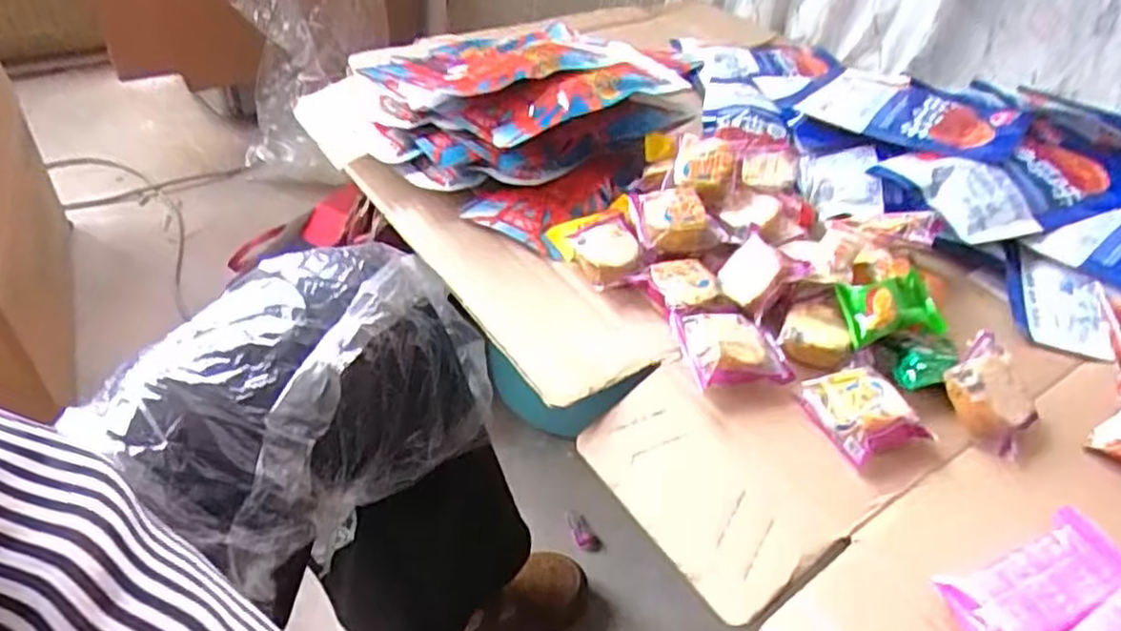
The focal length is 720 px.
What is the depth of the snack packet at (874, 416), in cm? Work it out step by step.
Edge pixels: (800, 385), (933, 438)
Actual size ≈ 7.9 cm
Apparent size = √((933 - 800)² + (438 - 385)²) = 143 px
Depth = focal length × actual size / apparent size = 720 × 7.9 / 143 = 39.8 cm
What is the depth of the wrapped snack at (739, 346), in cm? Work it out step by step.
Edge pixels: (671, 314), (792, 378)
Actual size ≈ 8.2 cm
Apparent size = √((792 - 671)² + (378 - 314)²) = 137 px
Depth = focal length × actual size / apparent size = 720 × 8.2 / 137 = 43.1 cm
